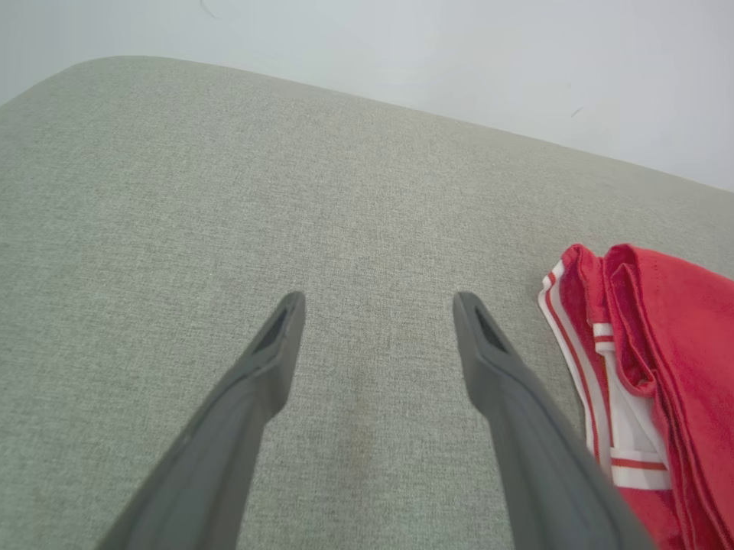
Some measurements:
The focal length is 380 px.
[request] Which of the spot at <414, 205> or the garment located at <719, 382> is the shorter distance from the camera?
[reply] The garment located at <719, 382> is nearer.
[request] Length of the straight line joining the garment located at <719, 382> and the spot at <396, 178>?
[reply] Just about 22.3 centimetres.
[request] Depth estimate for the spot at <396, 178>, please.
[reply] About 28.0 centimetres.
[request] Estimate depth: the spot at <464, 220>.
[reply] I'd say 26.1 centimetres.
